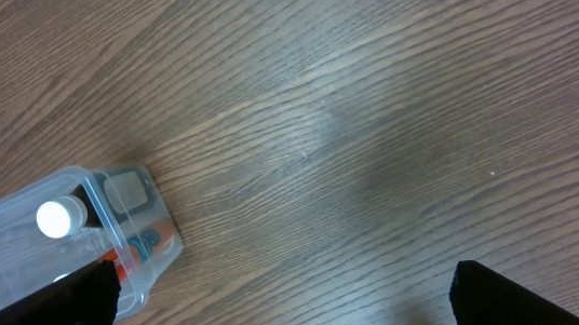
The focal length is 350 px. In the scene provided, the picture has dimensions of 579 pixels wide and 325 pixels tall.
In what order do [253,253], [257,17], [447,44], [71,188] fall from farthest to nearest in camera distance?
[253,253] > [257,17] > [447,44] > [71,188]

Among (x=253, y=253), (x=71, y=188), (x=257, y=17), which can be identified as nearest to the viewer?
(x=71, y=188)

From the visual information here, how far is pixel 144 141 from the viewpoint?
0.37 metres

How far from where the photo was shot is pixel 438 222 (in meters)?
0.33

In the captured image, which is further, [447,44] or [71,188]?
[447,44]

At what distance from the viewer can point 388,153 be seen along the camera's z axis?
33.1 centimetres

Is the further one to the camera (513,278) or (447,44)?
(513,278)

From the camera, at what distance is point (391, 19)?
311mm

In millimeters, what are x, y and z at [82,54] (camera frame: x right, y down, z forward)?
(-224, -117, 368)

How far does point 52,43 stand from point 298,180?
309 mm

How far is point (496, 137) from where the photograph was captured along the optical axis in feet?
1.03

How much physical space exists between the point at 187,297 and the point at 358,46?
321 mm

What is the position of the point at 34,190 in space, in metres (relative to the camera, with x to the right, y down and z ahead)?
(-0.204, 0.023, 0.273)

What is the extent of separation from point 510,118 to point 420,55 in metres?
0.10

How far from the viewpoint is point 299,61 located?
33.1 cm

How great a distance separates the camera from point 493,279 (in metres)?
0.08

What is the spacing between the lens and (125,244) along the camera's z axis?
28.9cm

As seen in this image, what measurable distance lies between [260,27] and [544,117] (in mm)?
265

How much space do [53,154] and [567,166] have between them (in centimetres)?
52.0

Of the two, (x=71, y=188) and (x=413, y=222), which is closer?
(x=71, y=188)

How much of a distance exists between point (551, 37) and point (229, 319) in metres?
0.41

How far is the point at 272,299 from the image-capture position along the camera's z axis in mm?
375

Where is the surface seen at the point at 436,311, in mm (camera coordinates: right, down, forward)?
(143, 145, 348)
